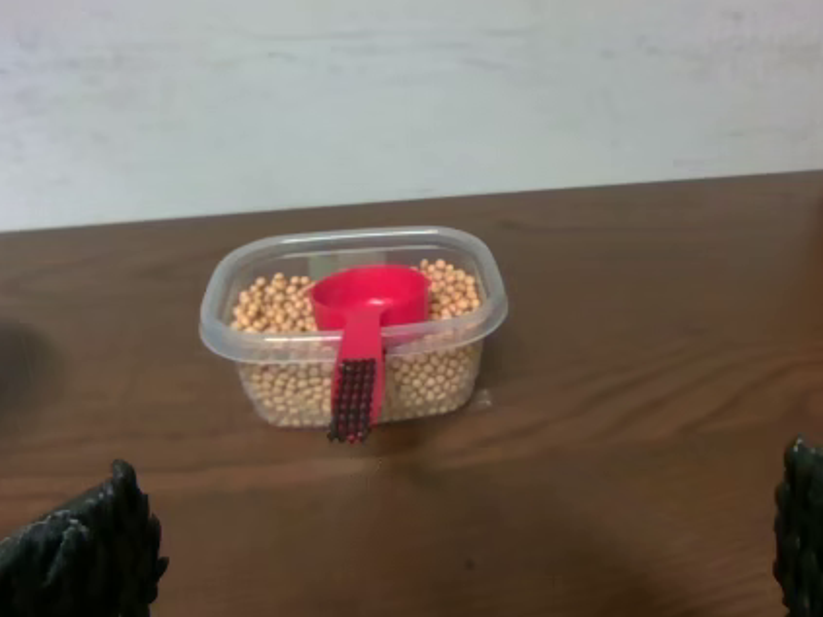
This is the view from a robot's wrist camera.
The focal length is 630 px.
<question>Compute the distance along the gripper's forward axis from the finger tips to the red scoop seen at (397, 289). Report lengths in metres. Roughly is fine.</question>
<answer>About 0.26 metres, forward only.</answer>
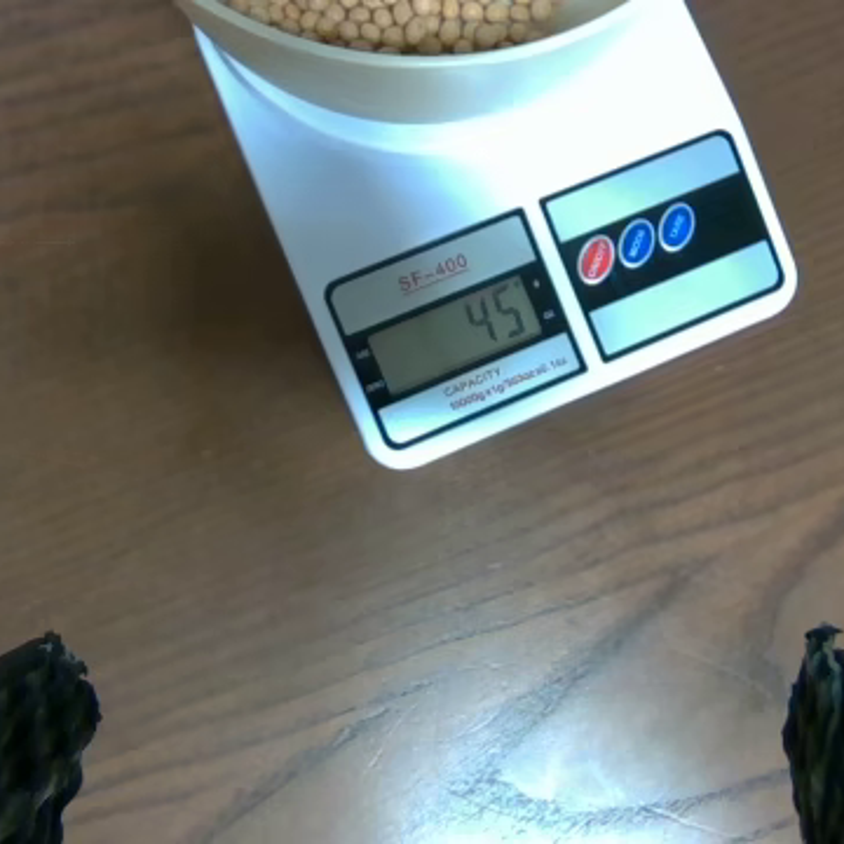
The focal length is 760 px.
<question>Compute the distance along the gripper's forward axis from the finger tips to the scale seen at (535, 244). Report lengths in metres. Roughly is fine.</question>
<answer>About 0.17 metres, forward only.</answer>
